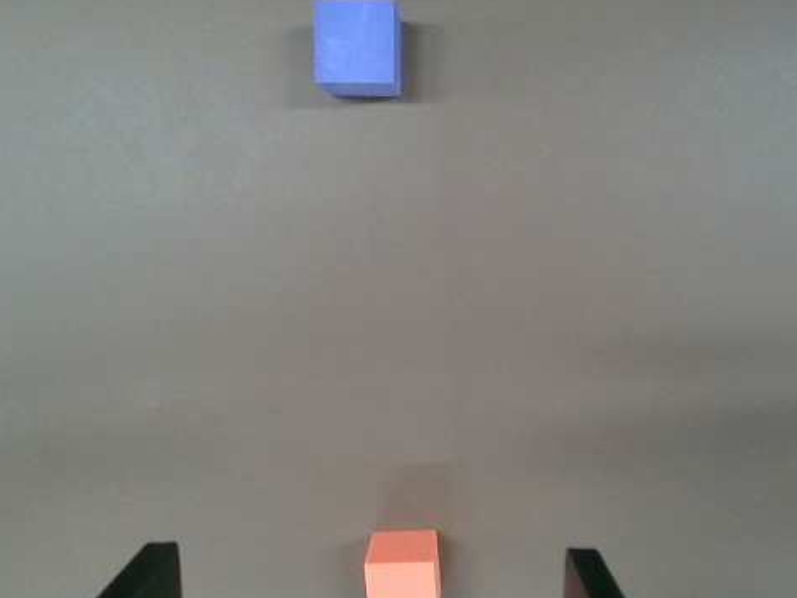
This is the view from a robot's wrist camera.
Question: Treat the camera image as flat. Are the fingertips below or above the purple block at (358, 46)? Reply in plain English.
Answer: In the camera image, the fingertips are below the purple block at (358, 46).

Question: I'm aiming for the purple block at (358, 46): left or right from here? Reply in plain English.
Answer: Compared with the jaws, the purple block at (358, 46) is off to the left.

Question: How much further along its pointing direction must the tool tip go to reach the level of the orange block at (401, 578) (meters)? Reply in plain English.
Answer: The fingertips would draw level with the orange block at (401, 578) after a forward move of 0.378 m.

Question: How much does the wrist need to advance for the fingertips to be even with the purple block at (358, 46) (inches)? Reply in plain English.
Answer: Measured along the approach axis, the fingertips are short of the purple block at (358, 46) by 13.6 in.

